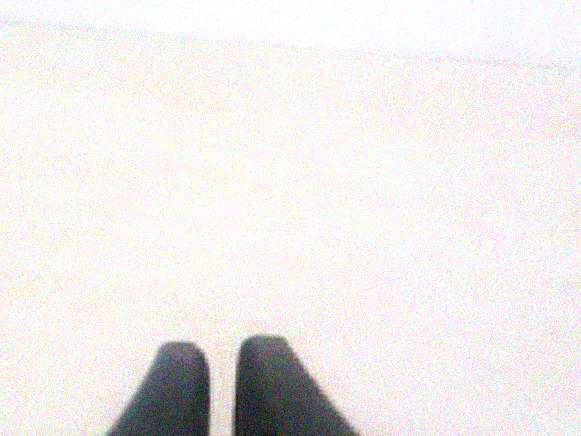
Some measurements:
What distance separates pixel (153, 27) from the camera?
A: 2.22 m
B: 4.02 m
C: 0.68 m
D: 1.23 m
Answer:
C
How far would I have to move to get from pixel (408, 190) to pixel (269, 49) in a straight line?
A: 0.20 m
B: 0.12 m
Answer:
A
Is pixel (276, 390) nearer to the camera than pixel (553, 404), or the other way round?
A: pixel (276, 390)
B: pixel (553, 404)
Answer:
A
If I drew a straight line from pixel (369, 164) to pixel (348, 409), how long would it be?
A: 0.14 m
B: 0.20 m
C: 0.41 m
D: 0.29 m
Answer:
B
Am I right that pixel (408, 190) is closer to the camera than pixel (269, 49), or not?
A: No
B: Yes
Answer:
B
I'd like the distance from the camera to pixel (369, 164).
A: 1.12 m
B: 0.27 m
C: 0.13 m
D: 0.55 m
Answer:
D
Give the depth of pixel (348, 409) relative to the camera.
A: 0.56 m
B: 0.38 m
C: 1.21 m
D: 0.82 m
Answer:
B
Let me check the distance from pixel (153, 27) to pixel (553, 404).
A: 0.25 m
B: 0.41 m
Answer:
B
